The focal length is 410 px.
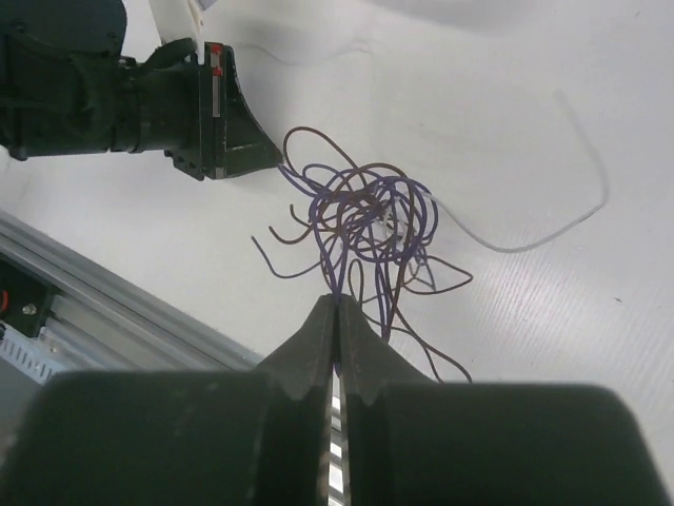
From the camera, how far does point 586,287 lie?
324 millimetres

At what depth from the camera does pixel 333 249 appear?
38.3 cm

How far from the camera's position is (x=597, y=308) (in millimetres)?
322

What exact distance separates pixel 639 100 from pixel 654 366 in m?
0.205

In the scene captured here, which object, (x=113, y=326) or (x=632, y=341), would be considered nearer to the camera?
(x=632, y=341)

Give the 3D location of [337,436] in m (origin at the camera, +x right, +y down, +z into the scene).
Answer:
(0.000, 0.036, 0.083)

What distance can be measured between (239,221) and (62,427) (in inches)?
15.55

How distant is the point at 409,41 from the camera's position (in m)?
0.368

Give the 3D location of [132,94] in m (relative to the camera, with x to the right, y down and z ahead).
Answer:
(-0.136, -0.108, 0.268)

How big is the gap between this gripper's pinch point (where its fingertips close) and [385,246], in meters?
0.226

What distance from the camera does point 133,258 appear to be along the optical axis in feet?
1.488

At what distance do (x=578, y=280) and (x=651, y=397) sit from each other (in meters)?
0.102

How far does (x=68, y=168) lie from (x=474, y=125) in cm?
45.6

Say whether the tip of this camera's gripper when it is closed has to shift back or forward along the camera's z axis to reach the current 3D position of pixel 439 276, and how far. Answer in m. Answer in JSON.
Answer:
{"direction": "forward", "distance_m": 0.207}

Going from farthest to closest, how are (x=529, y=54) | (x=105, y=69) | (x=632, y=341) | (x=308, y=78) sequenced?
(x=308, y=78)
(x=529, y=54)
(x=632, y=341)
(x=105, y=69)

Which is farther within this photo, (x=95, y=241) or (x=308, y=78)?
(x=95, y=241)

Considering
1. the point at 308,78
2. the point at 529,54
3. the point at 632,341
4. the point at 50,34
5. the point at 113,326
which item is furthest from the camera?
the point at 113,326

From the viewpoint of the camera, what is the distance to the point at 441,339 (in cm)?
35.6

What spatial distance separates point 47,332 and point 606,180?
599 millimetres

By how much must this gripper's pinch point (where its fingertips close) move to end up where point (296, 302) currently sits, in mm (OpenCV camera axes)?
(-39, 24, 247)

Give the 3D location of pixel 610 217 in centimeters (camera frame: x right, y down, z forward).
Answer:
(21.4, -3.2, 32.0)

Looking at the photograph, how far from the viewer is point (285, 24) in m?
0.403

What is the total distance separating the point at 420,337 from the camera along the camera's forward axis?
362 millimetres

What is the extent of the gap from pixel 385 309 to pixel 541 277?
0.132 metres

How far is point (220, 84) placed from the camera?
298mm

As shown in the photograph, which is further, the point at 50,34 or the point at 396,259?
the point at 396,259

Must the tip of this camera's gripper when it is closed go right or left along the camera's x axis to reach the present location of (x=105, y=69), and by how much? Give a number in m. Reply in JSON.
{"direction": "left", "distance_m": 0.137}
